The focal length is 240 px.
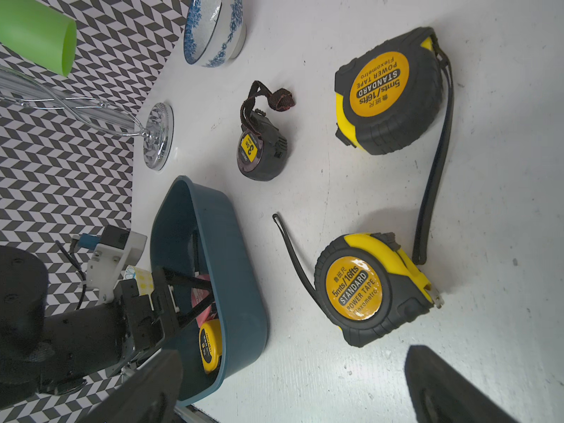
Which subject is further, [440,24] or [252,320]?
[252,320]

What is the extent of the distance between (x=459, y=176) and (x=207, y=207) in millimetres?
231

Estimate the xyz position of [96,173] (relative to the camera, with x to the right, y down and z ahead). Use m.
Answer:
(-0.543, -0.102, 0.679)

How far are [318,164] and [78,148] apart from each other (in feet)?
2.494

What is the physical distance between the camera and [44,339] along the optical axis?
18.1cm

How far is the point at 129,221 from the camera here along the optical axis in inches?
28.10

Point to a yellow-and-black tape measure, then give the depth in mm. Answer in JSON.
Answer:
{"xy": [372, 289], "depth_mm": 148}

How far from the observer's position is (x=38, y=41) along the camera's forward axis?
332mm

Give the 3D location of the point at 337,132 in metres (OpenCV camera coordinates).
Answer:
(0.043, -0.057, 0.186)

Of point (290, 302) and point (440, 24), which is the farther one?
point (290, 302)

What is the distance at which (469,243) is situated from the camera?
145 millimetres

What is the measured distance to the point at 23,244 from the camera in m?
0.554

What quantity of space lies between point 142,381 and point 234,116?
0.316 m

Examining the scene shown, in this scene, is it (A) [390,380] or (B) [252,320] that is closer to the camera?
(A) [390,380]

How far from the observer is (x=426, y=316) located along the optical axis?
0.511 feet

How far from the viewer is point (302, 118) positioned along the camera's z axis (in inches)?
9.68

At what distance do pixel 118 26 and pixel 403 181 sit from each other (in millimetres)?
654

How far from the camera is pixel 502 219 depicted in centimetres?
13.6
